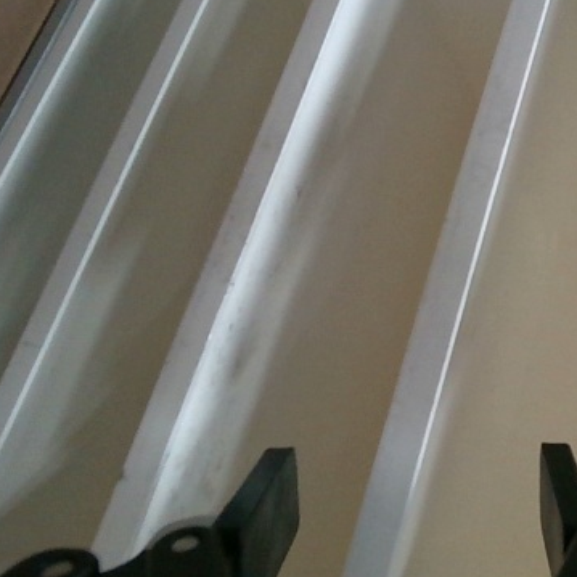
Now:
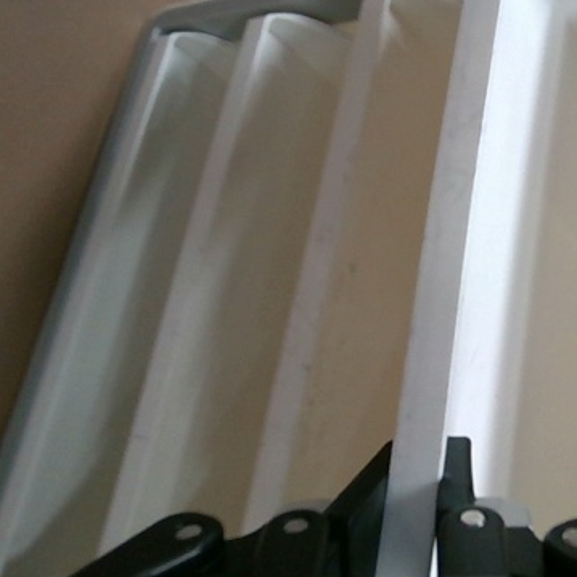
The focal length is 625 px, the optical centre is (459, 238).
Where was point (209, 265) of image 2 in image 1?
[140, 168]
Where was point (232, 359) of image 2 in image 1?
[152, 276]
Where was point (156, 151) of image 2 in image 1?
[102, 46]
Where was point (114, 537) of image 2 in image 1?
out of view
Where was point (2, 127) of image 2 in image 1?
out of view
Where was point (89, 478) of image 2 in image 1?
out of view
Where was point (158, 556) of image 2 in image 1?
on the gripper
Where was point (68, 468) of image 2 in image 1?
out of view
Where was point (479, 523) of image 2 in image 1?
on the gripper
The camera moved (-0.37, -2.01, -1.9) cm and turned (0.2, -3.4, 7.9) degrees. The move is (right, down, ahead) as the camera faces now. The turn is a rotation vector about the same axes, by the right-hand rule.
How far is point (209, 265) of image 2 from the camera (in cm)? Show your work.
Same point in image 1: (140, 168)
Lens distortion: small
Without the rotation = (140, 168) rotated by (-0.2, 3.4, -7.9) degrees = (179, 213)
Shift in y = 213 - 265 = -52 px
Pixels from centre = 213 - 238 = -25 px
Depth = (focal length * move down - pixels from centre * move ahead) / shift = (625 * (-2.01) - (-25) * (-1.9)) / (-52) = (-1256.25 - 47.5) / (-52) = -1303.75 / (-52) = 25.1 cm
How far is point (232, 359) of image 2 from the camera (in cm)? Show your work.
Same point in image 1: (152, 276)
Lens distortion: small
Without the rotation = (152, 276) rotated by (-0.2, 3.4, -7.9) degrees = (205, 315)
Shift in y = 315 - 359 = -44 px
Pixels from centre = 315 - 238 = 77 px
Depth = (focal length * move down - pixels from centre * move ahead) / shift = (625 * (-2.01) - 77 * (-1.9)) / (-44) = (-1256.25 - (-146.3)) / (-44) = -1109.95 / (-44) = 25.2 cm
